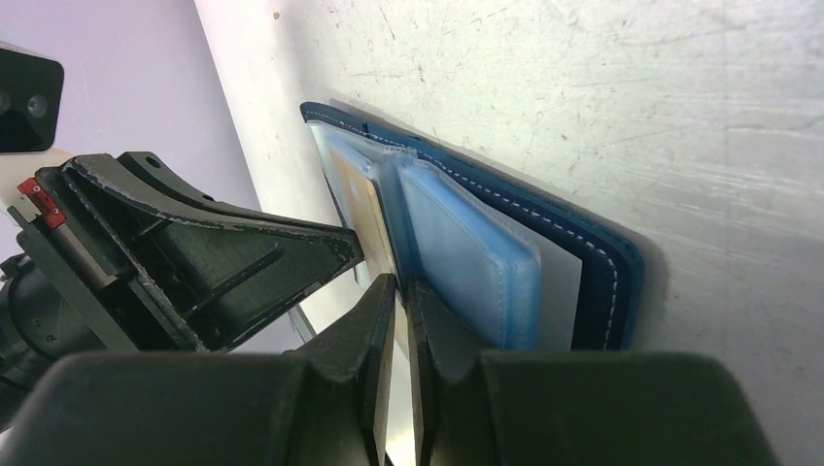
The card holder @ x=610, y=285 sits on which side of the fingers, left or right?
right

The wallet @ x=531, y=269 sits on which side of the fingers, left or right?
right

